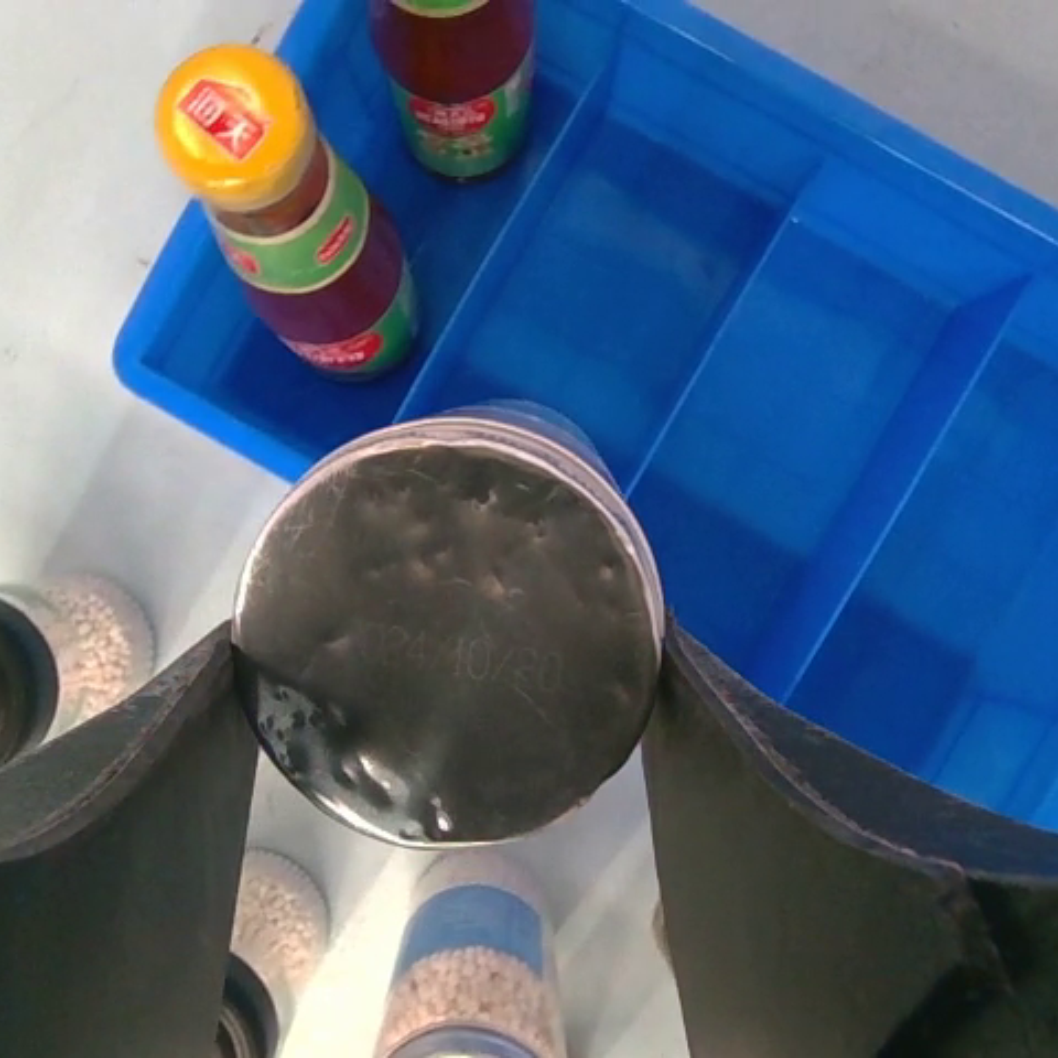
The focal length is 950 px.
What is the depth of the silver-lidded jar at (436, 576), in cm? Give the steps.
Actual size: about 5.7 cm
Edge pixels: (400, 426), (499, 840)
Size in pixels = sqrt((499 - 400)^2 + (840 - 426)^2) = 426 px
Depth = focal length * actual size / size in pixels = 950 * 5.7 / 426 = 12.7 cm
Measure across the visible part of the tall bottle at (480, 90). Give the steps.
Actual size: about 4.6 cm
Edge pixels: (395, 90), (530, 90)
Size in pixels = 530 - 395 = 135 px
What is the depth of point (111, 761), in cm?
8.8
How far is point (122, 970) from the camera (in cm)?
7.8
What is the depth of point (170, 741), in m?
0.09
